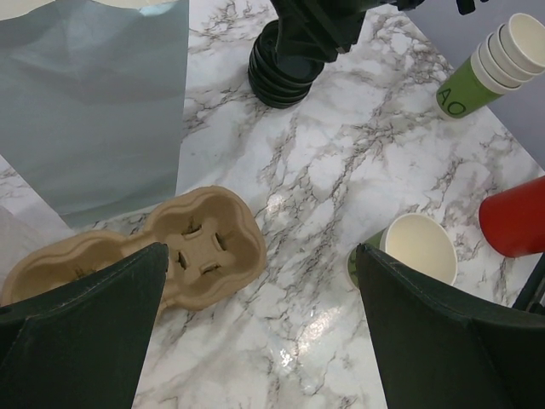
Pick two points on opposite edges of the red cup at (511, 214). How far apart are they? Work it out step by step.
True size ≈ 10.4 cm
Edge pixels: (511, 189), (511, 256)
Size in pixels = 256 − 189 = 67 px
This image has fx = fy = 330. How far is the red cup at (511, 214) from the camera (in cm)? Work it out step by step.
Distance from the camera = focal length × true size ÷ size in pixels = 330 × 10.4 ÷ 67 = 51.2 cm
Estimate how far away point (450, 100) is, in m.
0.55
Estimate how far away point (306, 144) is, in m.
0.47
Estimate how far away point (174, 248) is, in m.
0.34
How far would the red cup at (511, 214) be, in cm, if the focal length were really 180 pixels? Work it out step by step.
Distance from the camera = focal length × true size ÷ size in pixels = 180 × 10.4 ÷ 67 = 27.9 cm
